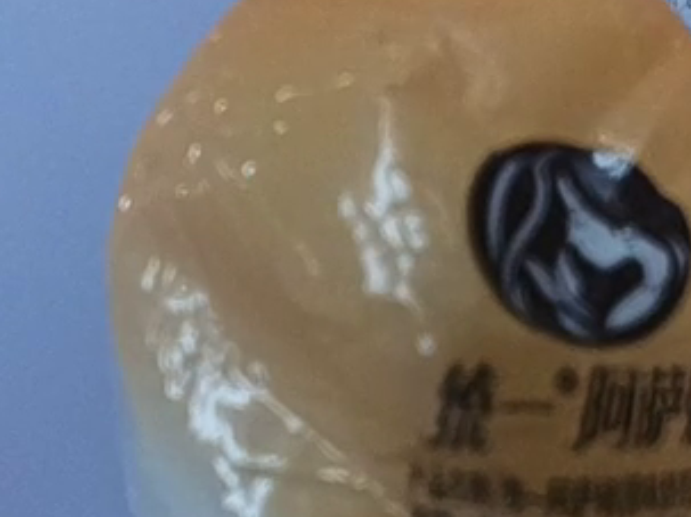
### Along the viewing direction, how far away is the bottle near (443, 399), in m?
around 0.038 metres

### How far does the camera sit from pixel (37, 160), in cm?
around 60.6 centimetres

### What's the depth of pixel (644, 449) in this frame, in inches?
around 1.5 inches

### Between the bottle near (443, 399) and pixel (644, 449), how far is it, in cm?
around 1.1 centimetres

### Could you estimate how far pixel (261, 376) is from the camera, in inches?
around 1.6 inches

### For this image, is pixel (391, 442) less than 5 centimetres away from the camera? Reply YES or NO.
YES

